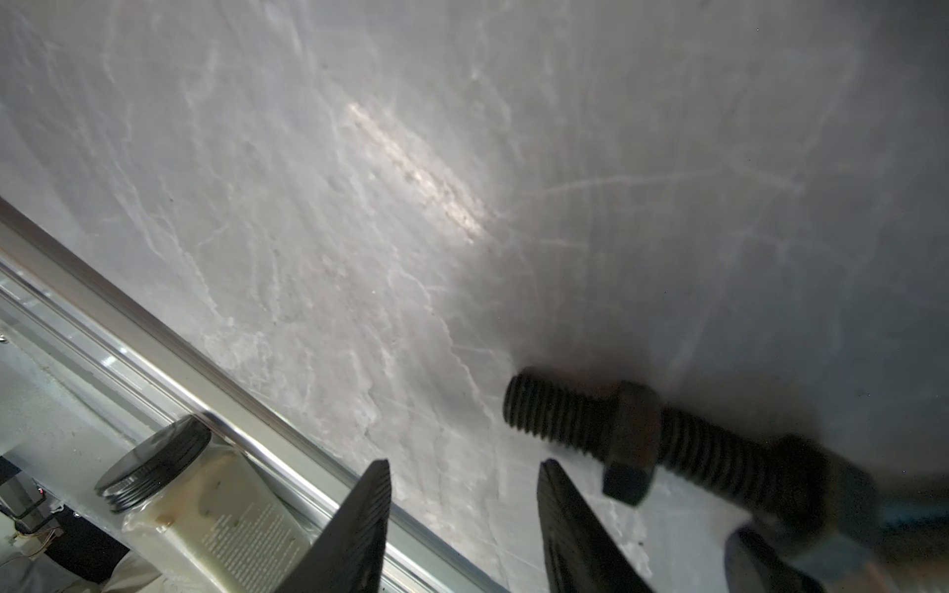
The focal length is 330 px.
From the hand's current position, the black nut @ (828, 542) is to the right.
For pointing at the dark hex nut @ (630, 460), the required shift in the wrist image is up.
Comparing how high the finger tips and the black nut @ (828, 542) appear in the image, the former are higher.
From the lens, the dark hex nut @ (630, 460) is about 6.6 centimetres away.
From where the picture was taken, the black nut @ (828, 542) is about 6.1 centimetres away.
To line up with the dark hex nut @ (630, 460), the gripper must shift right.
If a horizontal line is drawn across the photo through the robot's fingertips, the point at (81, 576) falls below it.
